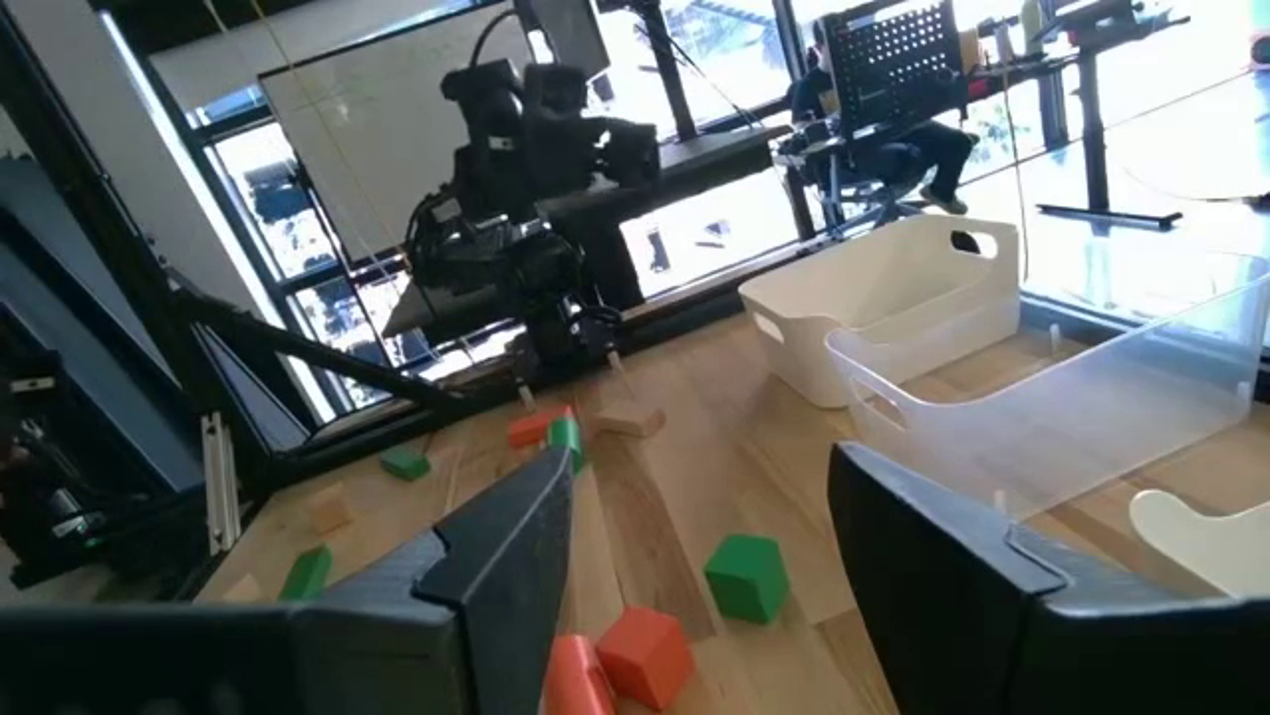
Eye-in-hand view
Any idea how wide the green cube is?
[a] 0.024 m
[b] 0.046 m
[b]
